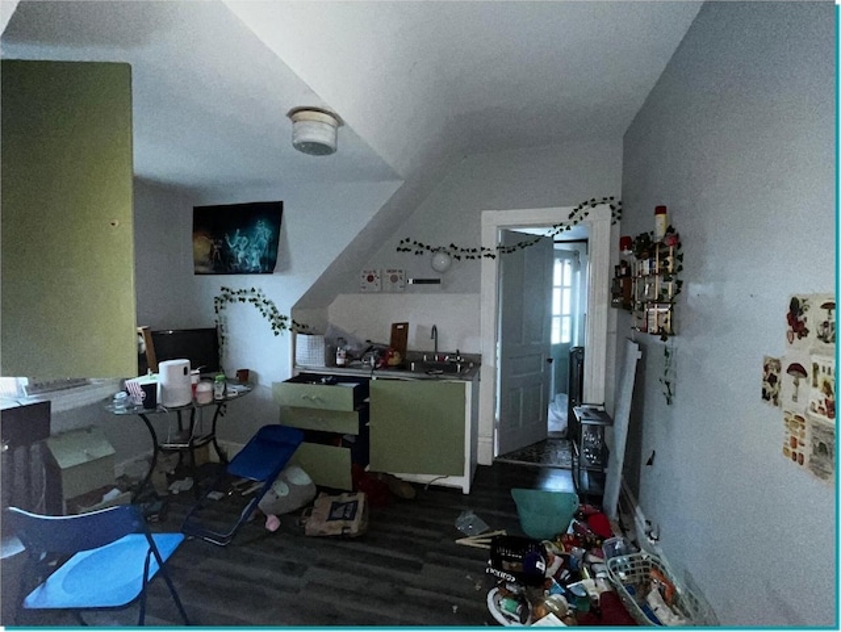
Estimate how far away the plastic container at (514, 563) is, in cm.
171.2
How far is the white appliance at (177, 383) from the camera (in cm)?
203.7
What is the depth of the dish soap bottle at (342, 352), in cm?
267.6
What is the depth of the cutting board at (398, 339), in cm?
282.0
